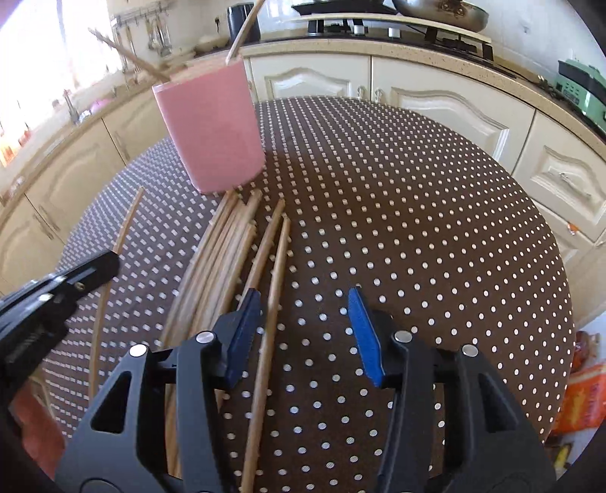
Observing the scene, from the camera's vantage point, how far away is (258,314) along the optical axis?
0.105 metres

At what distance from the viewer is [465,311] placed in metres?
0.113

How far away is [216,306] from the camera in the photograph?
13.0 centimetres

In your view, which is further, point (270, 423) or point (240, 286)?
point (240, 286)

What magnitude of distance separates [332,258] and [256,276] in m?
0.049

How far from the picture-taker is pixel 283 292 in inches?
5.39

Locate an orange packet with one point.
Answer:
(583, 394)

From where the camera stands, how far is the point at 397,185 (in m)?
0.187

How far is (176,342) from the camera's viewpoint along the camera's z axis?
0.378 feet

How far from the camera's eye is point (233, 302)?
0.444 feet

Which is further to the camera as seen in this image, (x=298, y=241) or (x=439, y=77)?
(x=439, y=77)

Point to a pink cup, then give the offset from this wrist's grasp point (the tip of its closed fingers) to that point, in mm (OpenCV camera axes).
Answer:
(212,125), offset (-72, -120, 28)

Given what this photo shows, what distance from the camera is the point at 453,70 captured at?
1.062 feet

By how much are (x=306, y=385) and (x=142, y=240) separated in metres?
0.183

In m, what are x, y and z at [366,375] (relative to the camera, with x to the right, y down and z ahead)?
(0.031, 0.073, 0.101)

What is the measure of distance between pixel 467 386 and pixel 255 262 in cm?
13.5

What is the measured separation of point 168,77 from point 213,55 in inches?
29.40

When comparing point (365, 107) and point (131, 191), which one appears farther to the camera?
point (365, 107)

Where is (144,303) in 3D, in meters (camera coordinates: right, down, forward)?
(-0.118, 0.051, 0.137)
